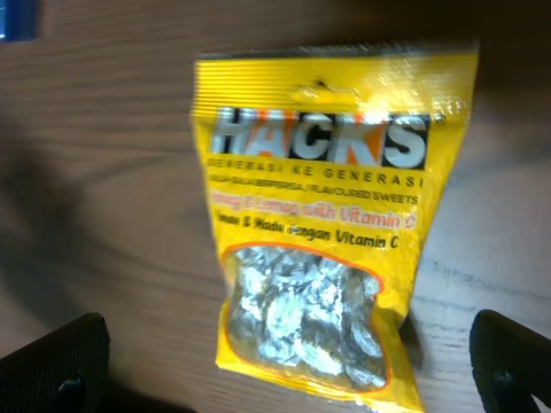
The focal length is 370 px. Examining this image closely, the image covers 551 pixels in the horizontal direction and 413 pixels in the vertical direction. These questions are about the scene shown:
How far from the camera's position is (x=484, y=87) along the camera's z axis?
0.440 feet

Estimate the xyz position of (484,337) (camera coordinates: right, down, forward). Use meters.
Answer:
(0.049, 0.031, 0.086)

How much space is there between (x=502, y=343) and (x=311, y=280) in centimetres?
8.2

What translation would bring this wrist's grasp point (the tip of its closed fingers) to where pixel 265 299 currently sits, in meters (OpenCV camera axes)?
(-0.006, 0.008, 0.074)

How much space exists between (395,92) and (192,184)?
11.3cm

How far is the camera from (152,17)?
171 millimetres

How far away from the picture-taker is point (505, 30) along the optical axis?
12.5cm

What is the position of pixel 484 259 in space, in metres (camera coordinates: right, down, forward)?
(0.090, 0.023, 0.156)

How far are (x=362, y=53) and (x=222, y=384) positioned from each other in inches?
8.71

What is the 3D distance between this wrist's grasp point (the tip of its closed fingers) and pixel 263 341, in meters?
0.088

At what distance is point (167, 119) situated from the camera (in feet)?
0.619

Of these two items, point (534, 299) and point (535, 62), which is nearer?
point (535, 62)

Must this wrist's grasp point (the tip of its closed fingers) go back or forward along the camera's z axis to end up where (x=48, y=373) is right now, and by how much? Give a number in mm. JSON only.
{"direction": "back", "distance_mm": 19}

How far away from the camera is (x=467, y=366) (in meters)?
0.178

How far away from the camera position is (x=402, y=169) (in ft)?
0.430

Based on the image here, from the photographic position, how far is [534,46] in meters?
0.124

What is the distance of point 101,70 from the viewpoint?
193mm

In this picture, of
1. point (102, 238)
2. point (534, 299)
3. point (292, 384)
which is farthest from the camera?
point (102, 238)

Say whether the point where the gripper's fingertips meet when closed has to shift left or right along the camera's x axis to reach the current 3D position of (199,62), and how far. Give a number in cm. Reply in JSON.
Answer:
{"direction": "left", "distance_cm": 3.7}

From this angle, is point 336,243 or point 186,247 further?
point 186,247

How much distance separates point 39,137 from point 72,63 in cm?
5.7

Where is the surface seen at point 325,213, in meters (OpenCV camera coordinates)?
(0.019, 0.003, 0.141)

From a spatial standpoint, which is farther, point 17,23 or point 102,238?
point 102,238

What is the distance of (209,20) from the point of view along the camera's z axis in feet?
0.530

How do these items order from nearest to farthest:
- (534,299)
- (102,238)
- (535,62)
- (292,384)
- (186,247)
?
1. (535,62)
2. (534,299)
3. (292,384)
4. (186,247)
5. (102,238)

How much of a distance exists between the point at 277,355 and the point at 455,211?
0.104m

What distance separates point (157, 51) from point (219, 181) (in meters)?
0.072
